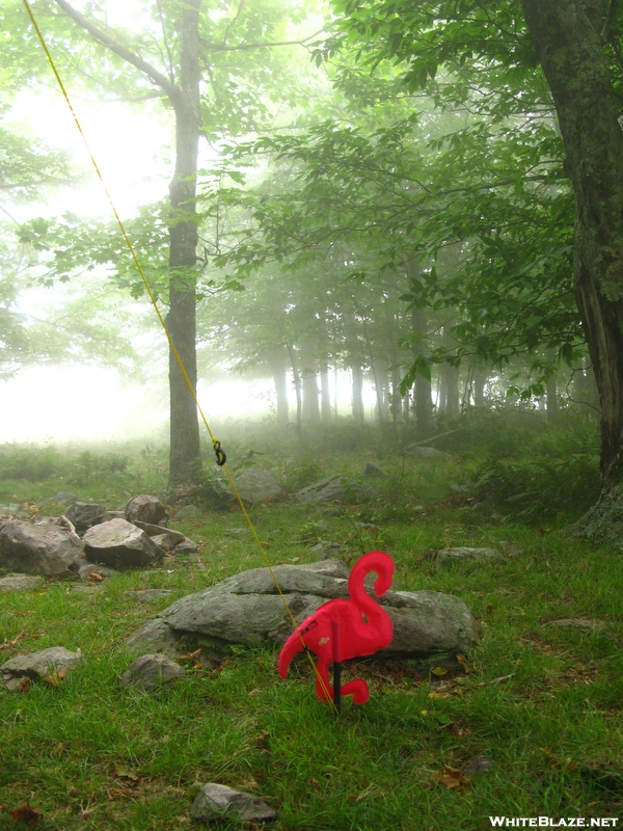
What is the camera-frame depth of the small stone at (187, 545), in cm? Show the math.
Opposite edges: (174, 546), (198, 546)
True span parallel to the image plane ~ 28.7 cm
Span in pixels = 198 - 174 = 24 px
Focal length ~ 550 px
Depth = focal length * true span / span in pixels = 550 * 28.7 / 24 = 657.7 cm
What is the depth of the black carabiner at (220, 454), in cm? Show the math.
Opposite edges: (217, 440), (222, 466)
True span parallel to the image plane ~ 18.0 cm
Span in pixels = sqrt((222 - 217)**2 + (466 - 440)**2) = 26 px
Depth = focal length * true span / span in pixels = 550 * 18.0 / 26 = 380.8 cm
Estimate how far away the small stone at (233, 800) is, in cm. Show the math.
Opposite edges: (190, 811), (275, 813)
True span parallel to the image plane ~ 37.1 cm
Span in pixels = sqrt((275 - 190)**2 + (813 - 811)**2) = 85 px
Depth = focal length * true span / span in pixels = 550 * 37.1 / 85 = 240.1 cm
